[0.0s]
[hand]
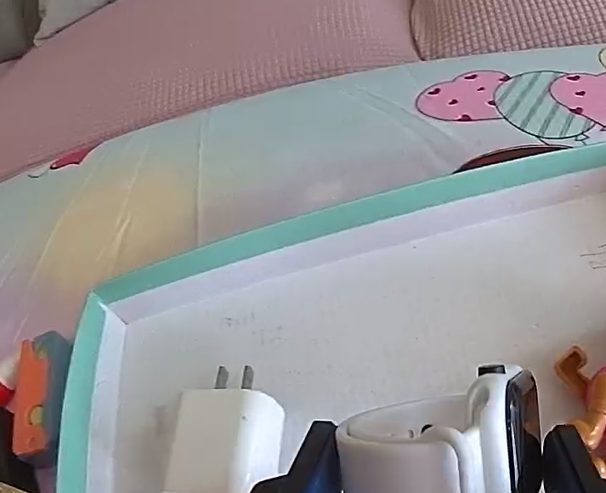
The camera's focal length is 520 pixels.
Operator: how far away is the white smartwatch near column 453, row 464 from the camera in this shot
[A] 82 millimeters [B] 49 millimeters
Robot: A
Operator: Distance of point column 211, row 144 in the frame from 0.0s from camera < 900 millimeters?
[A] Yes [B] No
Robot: A
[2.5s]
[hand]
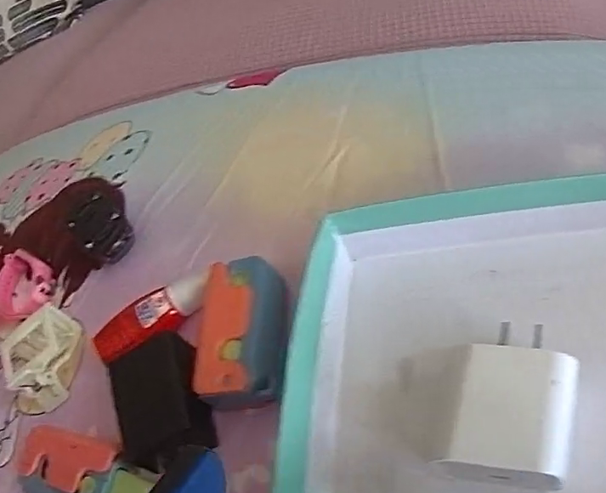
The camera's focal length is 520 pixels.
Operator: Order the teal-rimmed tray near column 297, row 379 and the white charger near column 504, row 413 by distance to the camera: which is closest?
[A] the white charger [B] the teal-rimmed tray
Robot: A
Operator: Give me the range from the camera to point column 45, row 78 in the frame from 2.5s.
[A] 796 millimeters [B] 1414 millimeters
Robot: A
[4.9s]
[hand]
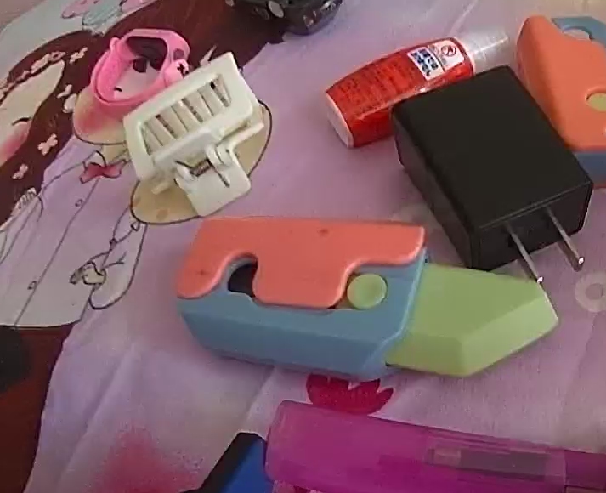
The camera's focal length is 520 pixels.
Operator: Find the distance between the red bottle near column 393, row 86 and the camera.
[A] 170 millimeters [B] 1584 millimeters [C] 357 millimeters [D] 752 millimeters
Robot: A
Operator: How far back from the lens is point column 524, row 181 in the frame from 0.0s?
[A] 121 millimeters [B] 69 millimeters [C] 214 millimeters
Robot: C
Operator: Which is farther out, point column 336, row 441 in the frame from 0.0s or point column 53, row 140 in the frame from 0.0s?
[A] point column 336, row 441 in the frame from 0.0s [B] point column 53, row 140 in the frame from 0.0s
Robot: B
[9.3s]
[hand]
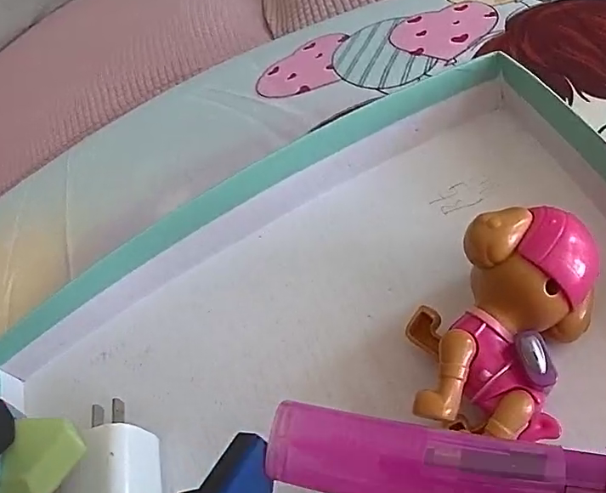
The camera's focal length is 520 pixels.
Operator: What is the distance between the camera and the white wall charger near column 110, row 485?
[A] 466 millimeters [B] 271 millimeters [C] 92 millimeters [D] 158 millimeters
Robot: D
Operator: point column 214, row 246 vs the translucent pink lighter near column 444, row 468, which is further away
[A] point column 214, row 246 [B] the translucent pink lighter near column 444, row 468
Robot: A
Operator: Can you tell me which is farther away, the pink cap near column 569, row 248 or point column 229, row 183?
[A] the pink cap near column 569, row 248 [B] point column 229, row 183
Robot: B
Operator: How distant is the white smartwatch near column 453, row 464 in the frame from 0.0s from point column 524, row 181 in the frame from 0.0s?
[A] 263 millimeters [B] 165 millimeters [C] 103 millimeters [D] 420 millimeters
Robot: B
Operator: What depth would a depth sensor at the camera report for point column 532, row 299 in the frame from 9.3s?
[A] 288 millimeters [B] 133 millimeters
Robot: B
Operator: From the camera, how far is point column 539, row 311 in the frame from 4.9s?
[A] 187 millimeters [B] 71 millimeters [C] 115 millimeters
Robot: C
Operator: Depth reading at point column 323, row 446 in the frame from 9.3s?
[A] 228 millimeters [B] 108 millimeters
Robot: B
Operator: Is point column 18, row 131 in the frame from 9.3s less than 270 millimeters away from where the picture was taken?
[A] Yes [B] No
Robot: B
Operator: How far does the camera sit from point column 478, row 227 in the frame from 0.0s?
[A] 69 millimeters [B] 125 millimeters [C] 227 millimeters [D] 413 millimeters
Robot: C
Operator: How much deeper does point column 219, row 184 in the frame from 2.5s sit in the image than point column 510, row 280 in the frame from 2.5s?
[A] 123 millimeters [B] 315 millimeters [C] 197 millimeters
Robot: A
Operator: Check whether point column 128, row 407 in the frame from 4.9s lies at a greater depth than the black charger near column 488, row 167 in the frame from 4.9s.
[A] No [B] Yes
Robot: B
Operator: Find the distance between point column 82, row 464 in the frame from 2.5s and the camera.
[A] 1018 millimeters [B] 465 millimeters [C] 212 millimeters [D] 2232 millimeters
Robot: C
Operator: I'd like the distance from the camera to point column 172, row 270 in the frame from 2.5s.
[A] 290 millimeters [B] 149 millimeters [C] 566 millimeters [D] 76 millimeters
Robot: A
